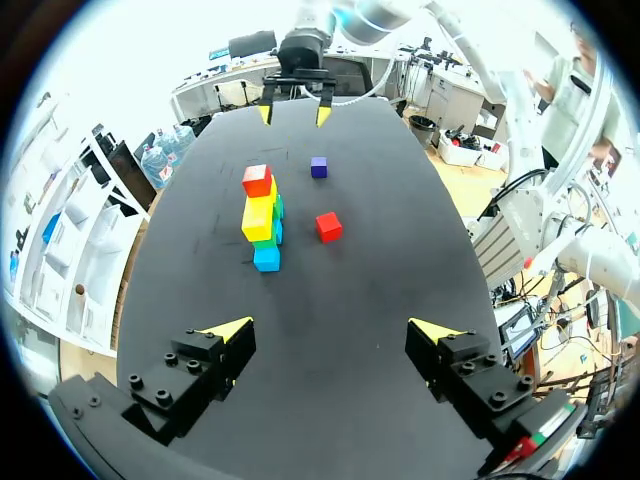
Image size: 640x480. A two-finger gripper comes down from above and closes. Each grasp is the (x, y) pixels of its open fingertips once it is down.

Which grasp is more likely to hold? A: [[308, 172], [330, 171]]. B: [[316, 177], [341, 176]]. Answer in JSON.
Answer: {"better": "A", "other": "finger_hits_object"}

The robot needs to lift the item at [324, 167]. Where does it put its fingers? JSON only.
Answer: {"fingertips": [[307, 171], [332, 170]]}

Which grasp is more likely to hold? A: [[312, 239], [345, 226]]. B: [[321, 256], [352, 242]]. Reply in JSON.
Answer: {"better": "A", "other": "misses"}

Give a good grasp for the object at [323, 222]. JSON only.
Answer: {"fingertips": [[312, 236], [343, 225]]}

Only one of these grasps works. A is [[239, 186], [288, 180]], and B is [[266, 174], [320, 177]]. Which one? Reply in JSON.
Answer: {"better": "A", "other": "slips"}

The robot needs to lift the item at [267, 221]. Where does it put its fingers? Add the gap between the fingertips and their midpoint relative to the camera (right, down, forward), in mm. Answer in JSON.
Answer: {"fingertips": [[236, 200], [282, 193]], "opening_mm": 64, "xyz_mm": [-92, -62, 259]}

